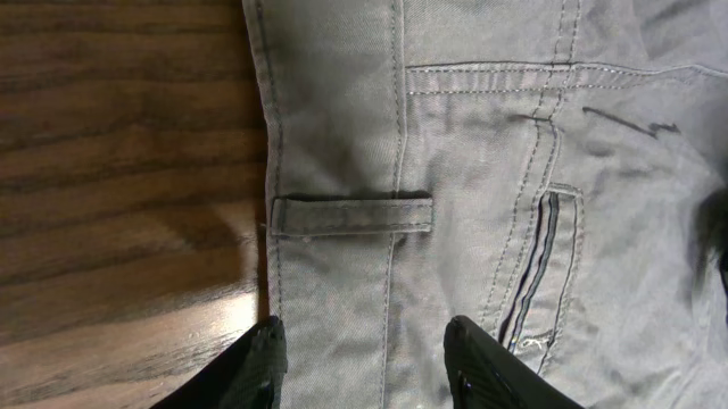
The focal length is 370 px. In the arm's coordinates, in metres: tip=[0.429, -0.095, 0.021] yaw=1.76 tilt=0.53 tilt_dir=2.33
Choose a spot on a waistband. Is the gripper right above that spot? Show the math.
Waistband: pixel (342, 285)
Going straight down, the gripper lands at: (328, 297)
Offset right in the picture: about 0.005 m
Offset up in the picture: about 0.003 m
Picture right, in the arm's axes = (cos(yaw), sin(yaw)) = (cos(1.76), sin(1.76)) = (-0.188, 0.982)
Picture up, in the arm's axes = (-sin(yaw), cos(yaw)) = (-0.982, -0.188)
Move = offset right * picture right + offset up * picture up = 0.005 * (-0.188, 0.982) + 0.003 * (-0.982, -0.188) = (-0.004, 0.004) m
New position = tip + move = (0.429, -0.095) + (-0.004, 0.004) = (0.425, -0.091) m
Length of the move = sqrt((-0.004)^2 + 0.004^2) = 0.006 m
Lined up (within 0.02 m)? 0.006 < 0.02, so yes
